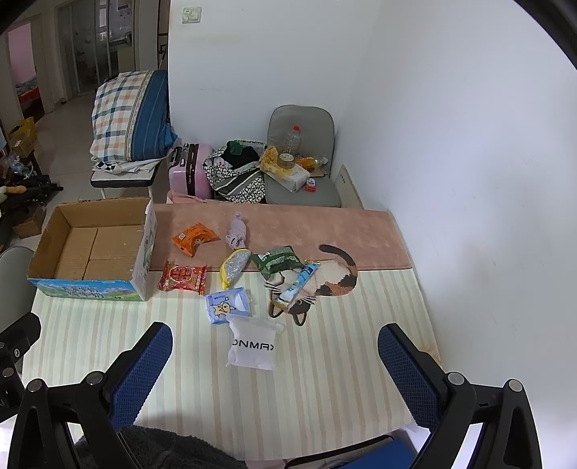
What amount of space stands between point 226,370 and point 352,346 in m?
0.317

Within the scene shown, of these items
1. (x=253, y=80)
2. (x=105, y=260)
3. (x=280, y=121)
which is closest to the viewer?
(x=105, y=260)

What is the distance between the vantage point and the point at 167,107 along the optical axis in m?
1.197

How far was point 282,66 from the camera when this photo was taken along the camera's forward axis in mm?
1083

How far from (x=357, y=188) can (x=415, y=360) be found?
1.212 m

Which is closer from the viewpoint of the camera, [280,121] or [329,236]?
[329,236]

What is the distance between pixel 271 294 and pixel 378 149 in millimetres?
791

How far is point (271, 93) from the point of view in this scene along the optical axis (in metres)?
1.209

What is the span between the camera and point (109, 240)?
59.3cm

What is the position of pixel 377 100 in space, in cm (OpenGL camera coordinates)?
(41.2, 61.6, -96.4)

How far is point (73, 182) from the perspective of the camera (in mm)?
1598

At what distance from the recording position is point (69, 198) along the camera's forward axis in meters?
1.490

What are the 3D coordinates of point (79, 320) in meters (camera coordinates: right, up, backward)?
(-0.534, -0.209, -0.439)

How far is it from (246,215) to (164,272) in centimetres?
30.8

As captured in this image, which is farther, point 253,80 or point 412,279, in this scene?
point 253,80

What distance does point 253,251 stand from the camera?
0.687 metres

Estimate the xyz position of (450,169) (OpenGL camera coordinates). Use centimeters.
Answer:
(48.4, 20.3, -61.0)

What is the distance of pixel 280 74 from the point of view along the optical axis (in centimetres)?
112.1

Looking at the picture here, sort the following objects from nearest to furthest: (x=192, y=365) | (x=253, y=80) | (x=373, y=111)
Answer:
1. (x=192, y=365)
2. (x=373, y=111)
3. (x=253, y=80)

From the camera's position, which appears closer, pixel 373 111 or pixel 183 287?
pixel 183 287

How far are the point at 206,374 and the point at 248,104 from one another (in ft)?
4.264

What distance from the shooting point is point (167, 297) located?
549 mm

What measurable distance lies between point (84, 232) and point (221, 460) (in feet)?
2.393
